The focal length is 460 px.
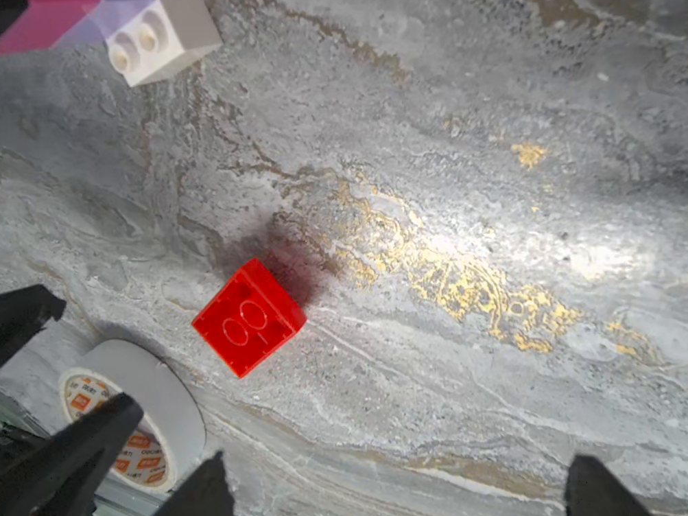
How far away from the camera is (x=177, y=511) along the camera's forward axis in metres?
0.086

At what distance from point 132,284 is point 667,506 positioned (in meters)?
0.262

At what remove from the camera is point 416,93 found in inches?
5.51

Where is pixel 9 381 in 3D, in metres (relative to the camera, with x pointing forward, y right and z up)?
(0.406, -0.257, -0.087)

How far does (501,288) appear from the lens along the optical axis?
156 mm

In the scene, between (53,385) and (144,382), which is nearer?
(144,382)

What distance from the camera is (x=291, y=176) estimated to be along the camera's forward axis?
0.586 feet

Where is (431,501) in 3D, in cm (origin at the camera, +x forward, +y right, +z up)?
(22.8, 4.3, -10.9)

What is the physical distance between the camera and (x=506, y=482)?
19.7cm

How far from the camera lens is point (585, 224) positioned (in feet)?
0.434

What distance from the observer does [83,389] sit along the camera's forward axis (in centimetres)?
31.4

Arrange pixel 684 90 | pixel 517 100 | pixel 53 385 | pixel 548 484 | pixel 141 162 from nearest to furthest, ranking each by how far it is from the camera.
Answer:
pixel 684 90 < pixel 517 100 < pixel 548 484 < pixel 141 162 < pixel 53 385

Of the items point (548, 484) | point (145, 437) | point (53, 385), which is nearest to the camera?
point (548, 484)

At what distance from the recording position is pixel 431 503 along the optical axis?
228 mm

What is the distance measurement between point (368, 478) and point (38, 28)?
0.717 ft

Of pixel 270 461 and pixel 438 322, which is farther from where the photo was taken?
pixel 270 461

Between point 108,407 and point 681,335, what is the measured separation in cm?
20.6

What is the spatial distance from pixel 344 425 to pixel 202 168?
13.0cm

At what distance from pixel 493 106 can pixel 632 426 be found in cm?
11.7

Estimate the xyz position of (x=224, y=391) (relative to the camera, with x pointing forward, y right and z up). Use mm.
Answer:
(268, -63, -67)

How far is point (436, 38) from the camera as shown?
0.425ft

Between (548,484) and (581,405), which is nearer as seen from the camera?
(581,405)

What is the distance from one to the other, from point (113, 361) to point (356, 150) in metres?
0.196
